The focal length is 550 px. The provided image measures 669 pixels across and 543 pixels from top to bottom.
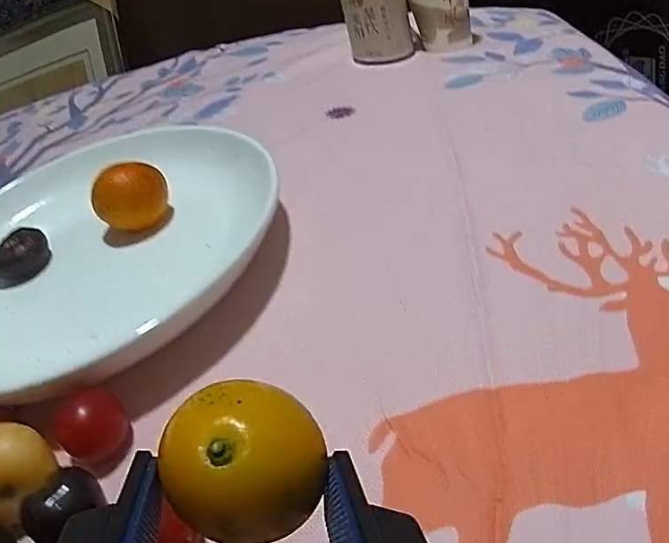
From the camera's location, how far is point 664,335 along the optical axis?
205 mm

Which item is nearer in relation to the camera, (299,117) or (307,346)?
(307,346)

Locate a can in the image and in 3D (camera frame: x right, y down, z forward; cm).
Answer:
[374, 16], at (4.7, -25.0, 50.1)

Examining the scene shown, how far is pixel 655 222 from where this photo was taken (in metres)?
0.260

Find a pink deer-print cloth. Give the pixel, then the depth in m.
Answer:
(553,256), 0.256 m

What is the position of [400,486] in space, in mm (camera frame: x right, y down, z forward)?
(24, 72, 176)

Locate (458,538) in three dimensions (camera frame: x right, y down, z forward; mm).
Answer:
(42, 82, 157)

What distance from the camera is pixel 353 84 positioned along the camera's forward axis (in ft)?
1.627

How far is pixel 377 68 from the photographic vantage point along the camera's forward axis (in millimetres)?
523

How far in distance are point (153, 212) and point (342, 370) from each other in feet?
0.534

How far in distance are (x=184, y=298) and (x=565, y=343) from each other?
0.522 feet

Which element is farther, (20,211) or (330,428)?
(20,211)

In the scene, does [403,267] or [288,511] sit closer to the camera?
[288,511]

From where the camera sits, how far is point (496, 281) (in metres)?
0.250

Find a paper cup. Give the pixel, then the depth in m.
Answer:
(441, 7), 0.500 m

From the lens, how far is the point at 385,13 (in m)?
0.501

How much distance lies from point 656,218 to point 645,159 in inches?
2.51

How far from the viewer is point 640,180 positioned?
0.290 meters

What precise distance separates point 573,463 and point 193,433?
13.4cm

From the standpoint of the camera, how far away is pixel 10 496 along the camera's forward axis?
0.166 metres

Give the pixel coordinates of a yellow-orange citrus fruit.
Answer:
(242, 459)
